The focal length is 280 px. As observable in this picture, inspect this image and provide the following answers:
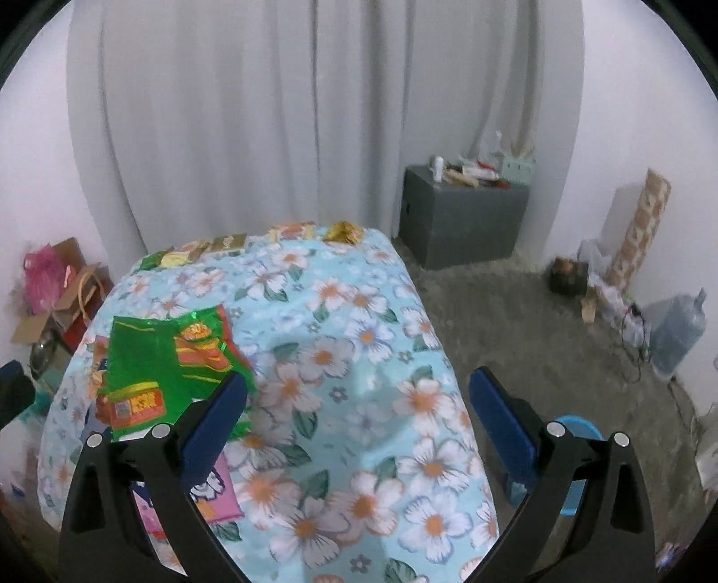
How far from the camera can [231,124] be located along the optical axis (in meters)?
0.828

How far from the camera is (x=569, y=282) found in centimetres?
105.4

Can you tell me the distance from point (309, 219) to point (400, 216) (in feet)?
1.536

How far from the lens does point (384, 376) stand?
0.294 meters

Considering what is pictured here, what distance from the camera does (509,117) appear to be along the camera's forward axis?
110.6cm

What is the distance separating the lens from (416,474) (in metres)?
0.209

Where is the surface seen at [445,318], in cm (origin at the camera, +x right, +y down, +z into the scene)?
(34.6, 9.0, 103.8)

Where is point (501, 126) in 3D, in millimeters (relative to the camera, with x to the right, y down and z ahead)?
(775, -909, 1138)

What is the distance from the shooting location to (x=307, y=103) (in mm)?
872

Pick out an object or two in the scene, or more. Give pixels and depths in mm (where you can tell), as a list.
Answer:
- pink wrapper [215,493]: 172 mm
- water bottle [677,332]
- grey cabinet [462,215]: 1102 mm
- green snack bag [152,358]: 225 mm

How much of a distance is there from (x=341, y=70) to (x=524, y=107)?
103.2cm

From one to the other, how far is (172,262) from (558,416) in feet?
3.814

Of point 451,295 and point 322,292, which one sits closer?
point 322,292

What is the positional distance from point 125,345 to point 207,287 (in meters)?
0.192

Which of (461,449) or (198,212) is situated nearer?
(461,449)

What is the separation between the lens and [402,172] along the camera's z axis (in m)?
1.207

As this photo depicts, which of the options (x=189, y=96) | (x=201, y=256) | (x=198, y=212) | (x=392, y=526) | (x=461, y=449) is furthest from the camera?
(x=198, y=212)

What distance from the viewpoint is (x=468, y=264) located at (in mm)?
1308
